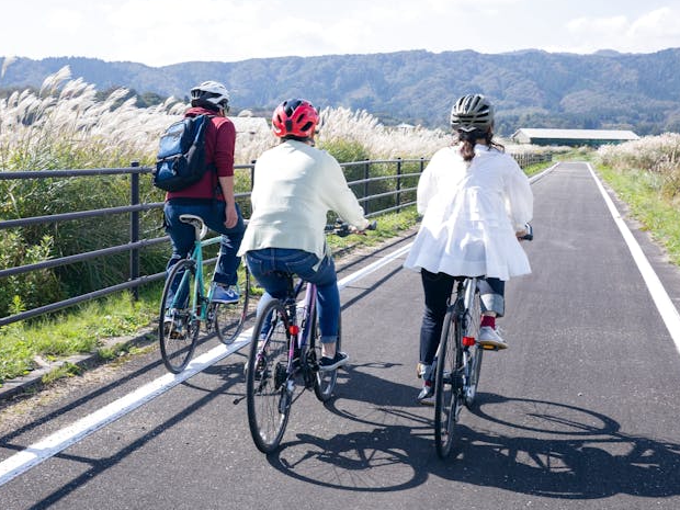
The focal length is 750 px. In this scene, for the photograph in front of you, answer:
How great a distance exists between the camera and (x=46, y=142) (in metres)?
8.17

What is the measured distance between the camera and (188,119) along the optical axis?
539 cm

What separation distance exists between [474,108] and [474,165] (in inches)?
12.7

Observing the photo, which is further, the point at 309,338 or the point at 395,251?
the point at 395,251

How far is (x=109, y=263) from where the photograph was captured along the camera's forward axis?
26.0 ft

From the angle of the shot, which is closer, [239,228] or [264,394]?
[264,394]

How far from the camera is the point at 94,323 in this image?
6339 mm

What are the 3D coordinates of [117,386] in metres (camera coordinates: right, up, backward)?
(-1.49, -0.88, -5.04)

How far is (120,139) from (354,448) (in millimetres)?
6406

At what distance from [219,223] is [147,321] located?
155 cm

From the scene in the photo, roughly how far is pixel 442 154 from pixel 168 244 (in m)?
4.93

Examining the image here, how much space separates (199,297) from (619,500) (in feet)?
10.9

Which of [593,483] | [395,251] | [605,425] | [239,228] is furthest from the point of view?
[395,251]

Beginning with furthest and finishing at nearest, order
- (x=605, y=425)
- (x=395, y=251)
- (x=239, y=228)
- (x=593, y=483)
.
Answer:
(x=395, y=251)
(x=239, y=228)
(x=605, y=425)
(x=593, y=483)

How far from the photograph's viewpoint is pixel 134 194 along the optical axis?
22.9 ft

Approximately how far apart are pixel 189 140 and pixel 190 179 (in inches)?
10.9

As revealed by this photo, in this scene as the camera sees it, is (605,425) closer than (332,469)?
No

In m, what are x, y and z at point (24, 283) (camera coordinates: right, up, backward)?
(-2.93, -0.27, -6.97)

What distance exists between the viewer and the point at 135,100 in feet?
33.6

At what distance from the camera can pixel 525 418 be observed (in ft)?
15.6

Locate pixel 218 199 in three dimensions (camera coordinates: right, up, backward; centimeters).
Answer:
(-89, 41, -553)

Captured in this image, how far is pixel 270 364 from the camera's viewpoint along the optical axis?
4.07m

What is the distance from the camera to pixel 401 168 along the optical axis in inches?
789
